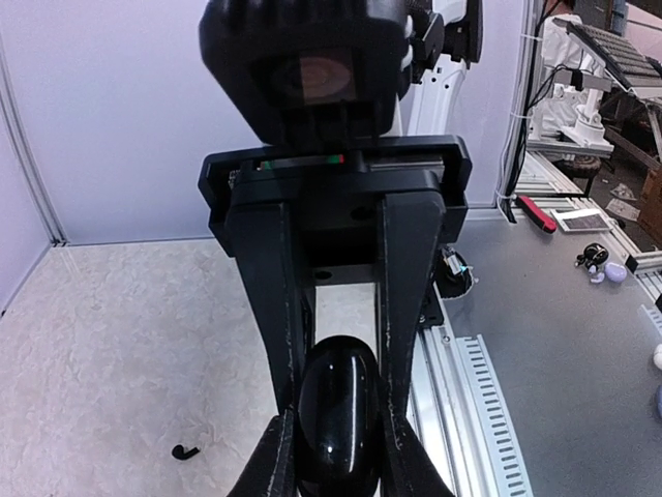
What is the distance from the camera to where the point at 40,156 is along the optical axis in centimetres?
59.8

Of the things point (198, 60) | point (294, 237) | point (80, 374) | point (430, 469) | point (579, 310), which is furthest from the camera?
point (198, 60)

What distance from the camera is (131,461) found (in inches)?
12.86

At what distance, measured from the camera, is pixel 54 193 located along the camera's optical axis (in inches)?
25.72

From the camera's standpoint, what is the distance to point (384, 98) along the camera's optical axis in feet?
0.247

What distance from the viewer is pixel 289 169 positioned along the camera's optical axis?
120mm

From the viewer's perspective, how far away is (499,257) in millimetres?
595

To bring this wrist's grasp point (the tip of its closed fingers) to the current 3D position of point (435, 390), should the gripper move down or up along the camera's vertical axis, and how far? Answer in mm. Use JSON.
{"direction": "down", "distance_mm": 119}

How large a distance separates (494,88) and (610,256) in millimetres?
400

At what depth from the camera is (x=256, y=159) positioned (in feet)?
0.414

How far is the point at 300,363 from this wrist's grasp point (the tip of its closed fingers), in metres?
0.022

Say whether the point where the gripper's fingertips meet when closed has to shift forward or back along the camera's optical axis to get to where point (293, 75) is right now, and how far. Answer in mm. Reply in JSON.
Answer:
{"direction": "back", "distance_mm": 32}

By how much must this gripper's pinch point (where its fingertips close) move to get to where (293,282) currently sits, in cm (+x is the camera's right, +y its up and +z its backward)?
(-1.3, 4.1, -1.2)

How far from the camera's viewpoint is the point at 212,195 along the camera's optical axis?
132 mm

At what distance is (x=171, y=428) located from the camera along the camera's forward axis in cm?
36.7

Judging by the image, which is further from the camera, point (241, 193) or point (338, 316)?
point (338, 316)

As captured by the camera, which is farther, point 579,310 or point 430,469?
point 579,310

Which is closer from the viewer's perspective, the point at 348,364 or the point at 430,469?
the point at 430,469

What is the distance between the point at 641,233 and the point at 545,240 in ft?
7.525

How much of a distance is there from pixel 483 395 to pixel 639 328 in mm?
327

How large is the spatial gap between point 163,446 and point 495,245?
60.8 cm

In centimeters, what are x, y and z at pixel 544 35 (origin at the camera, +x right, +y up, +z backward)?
(37.1, 37.3, -48.8)

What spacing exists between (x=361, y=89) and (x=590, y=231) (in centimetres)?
78.6

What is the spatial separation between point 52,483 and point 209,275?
404 mm

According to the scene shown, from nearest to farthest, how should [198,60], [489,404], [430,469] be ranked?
[430,469]
[489,404]
[198,60]

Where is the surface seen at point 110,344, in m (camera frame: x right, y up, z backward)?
(-0.329, -0.141, -0.462)

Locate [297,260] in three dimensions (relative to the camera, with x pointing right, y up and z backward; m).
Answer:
(-0.011, -0.004, -0.117)
